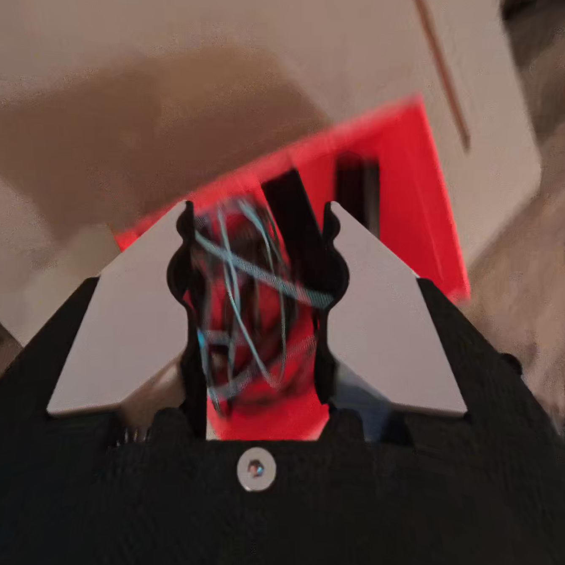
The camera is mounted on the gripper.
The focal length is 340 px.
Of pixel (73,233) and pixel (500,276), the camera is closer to pixel (73,233).
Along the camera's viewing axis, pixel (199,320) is 30.0 cm out.
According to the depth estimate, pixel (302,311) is 40.0 cm from the camera.
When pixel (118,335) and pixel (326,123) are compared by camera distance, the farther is pixel (326,123).
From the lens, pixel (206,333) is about 30.8 cm away.
